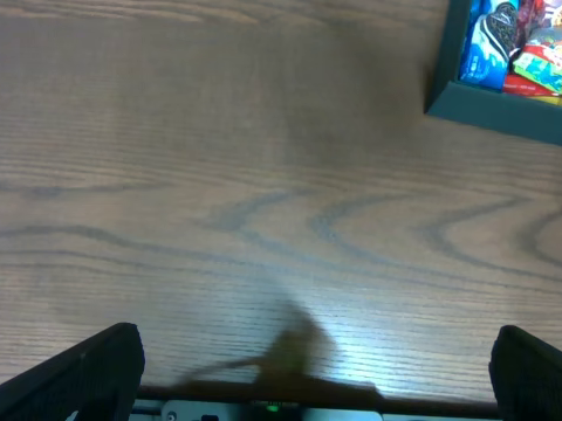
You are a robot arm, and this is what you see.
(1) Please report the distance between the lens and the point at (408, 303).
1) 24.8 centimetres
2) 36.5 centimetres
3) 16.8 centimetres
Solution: 2
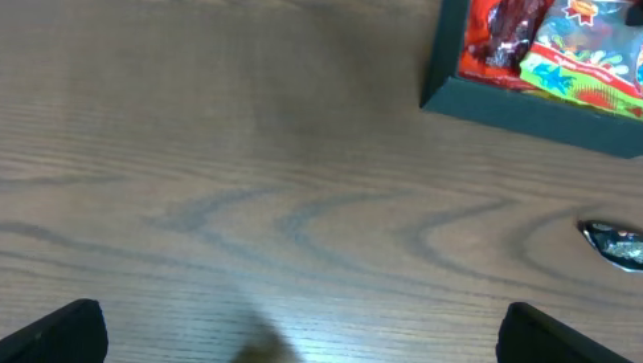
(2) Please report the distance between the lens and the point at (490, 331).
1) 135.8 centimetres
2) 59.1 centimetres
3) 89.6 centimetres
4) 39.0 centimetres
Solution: 4
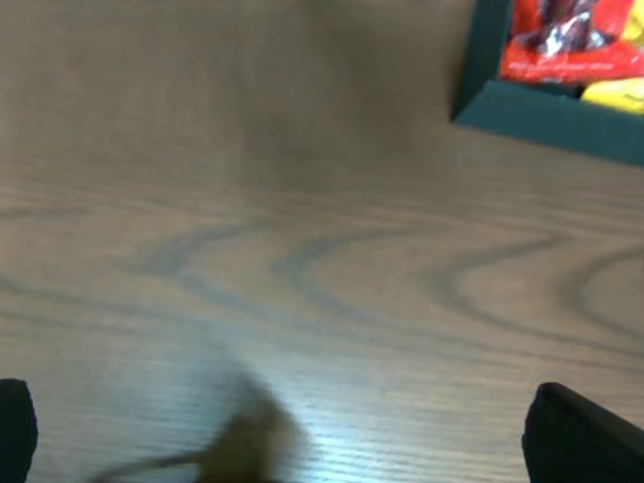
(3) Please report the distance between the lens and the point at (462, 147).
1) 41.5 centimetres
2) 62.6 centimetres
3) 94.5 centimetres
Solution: 1
